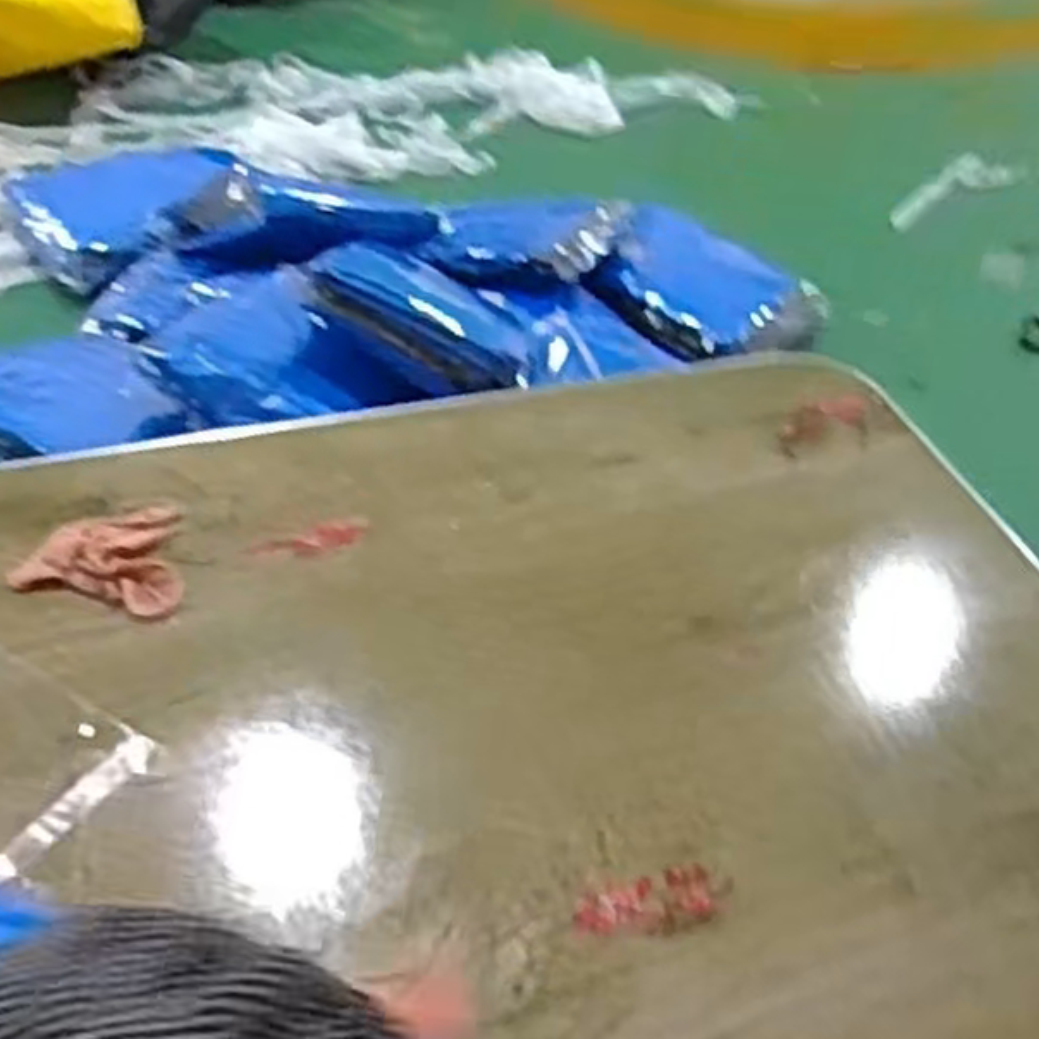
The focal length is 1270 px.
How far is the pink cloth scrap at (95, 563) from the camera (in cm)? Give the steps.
Endpoints: (6, 578), (181, 579)
Physical size ≈ 9.6 cm
Size in the image = √((181 − 6)² + (579 − 578)²) = 175 px
Distance from the camera = focal length × physical size / size in the image = 1270 × 9.6 / 175 = 69.7 cm
